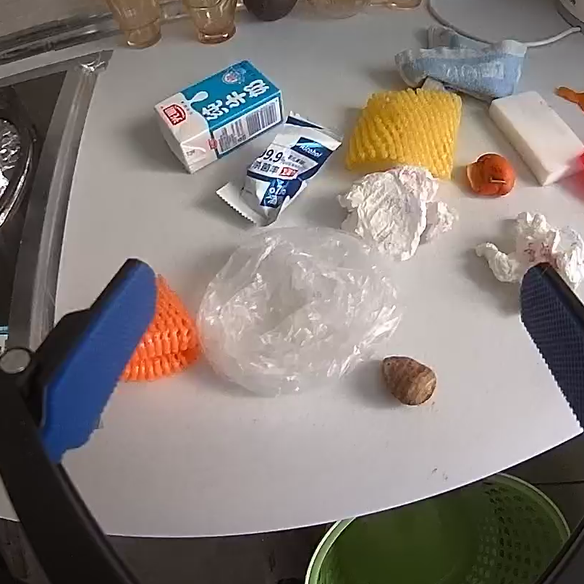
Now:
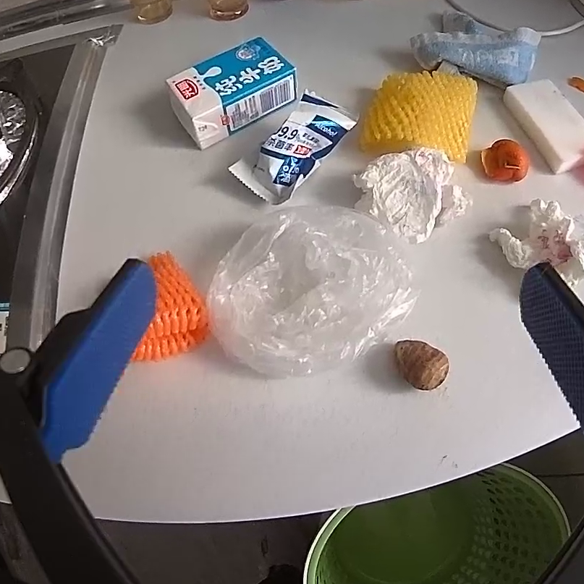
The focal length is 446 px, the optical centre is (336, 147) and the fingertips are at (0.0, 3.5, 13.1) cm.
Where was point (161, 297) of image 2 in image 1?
[155, 312]
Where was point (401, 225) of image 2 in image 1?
[386, 243]
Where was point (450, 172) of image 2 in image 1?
[435, 189]
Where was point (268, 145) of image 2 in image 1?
[254, 168]
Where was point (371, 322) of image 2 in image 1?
[357, 340]
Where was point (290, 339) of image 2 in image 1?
[278, 357]
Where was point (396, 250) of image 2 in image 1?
[380, 269]
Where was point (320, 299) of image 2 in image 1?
[306, 318]
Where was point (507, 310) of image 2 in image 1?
[496, 324]
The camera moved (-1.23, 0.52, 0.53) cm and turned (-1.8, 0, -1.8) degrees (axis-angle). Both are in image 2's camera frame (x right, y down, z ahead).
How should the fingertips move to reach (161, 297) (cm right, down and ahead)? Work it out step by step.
Same point in image 1: (155, 312)
Lens distortion: too large to triangulate
Estimated depth ≈ 25.8 cm
Right of the camera ≈ -11.2 cm
Down from the camera ≈ 9.6 cm
From the fingertips = (right, down, depth) - fingertips = (-11.2, 9.6, 25.8) - (0.0, 3.5, 13.1) = (-11.2, 6.1, 12.7) cm
If I closed now, would that point be between the fingertips? no
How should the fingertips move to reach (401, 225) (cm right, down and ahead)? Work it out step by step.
Same point in image 1: (386, 243)
Lens distortion: small
With the camera's turn undone = (386, 243) rotated by (1.8, 0, 1.8) degrees = (383, 230)
Shift in x = 383 - 401 = -18 px
Pixels from centre = 383 - 336 = 47 px
Depth = (focal length · move right - pixels from centre · move ahead) / shift = (446 · (-1.23) - 47 · 0.53) / (-18) = (-548.58 - 24.91) / (-18) = -573.49 / (-18) = 31.9 cm
Right of the camera ≈ 4.8 cm
Down from the camera ≈ 5.7 cm
From the fingertips = (right, down, depth) - fingertips = (4.8, 5.7, 31.9) - (0.0, 3.5, 13.1) = (4.8, 2.2, 18.8) cm
If I closed now, would that point be between the fingertips? no
